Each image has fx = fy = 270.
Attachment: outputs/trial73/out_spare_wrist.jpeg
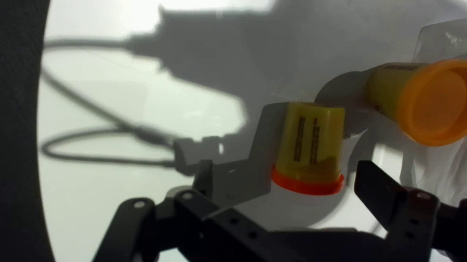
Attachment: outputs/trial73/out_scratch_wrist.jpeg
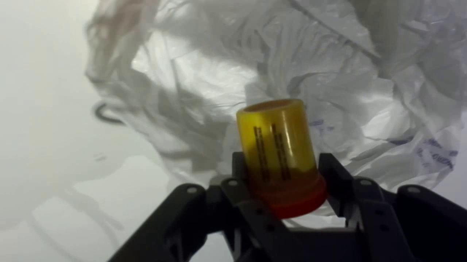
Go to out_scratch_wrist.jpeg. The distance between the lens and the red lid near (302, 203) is 5.0 inches.
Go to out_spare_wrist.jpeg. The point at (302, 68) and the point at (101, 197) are 7.4 inches apart.
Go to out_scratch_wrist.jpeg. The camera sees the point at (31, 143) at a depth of 9.9 inches.
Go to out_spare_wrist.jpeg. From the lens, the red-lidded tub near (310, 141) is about 6.6 inches away.
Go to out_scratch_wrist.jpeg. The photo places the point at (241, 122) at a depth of 5.5 inches.
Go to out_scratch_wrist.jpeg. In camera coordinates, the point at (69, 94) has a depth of 9.2 inches.
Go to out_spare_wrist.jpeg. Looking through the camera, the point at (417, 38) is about 7.6 inches away.
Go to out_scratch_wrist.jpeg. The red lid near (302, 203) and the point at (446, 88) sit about 8.7 inches from each other.
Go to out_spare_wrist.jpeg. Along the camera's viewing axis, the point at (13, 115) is 7.5 inches out.
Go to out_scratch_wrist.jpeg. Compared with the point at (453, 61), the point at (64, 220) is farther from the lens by 2.4 inches.
